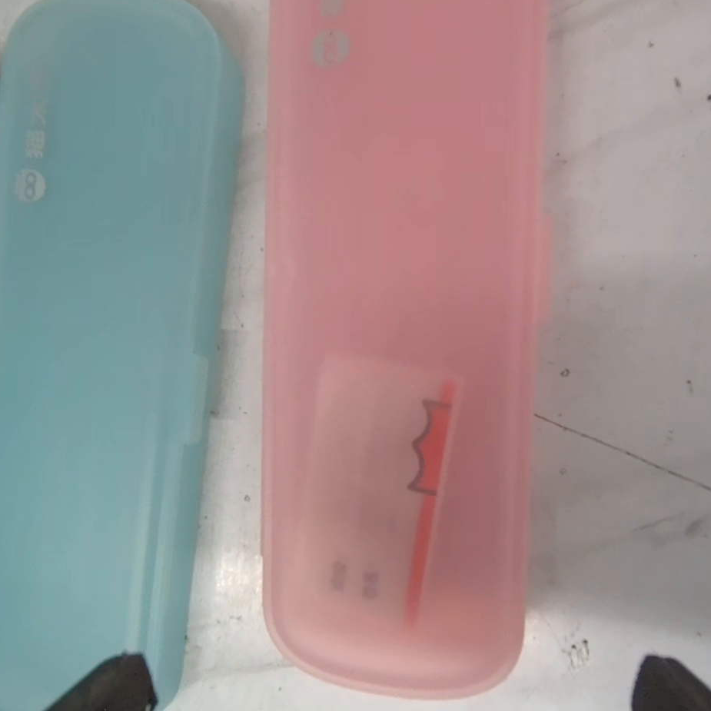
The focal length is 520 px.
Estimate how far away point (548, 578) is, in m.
0.15
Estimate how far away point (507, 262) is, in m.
0.13
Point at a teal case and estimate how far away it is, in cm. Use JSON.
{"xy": [121, 78], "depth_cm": 15.5}
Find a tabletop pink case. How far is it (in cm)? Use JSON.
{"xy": [408, 280], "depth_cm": 13.7}
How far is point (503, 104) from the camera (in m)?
0.13
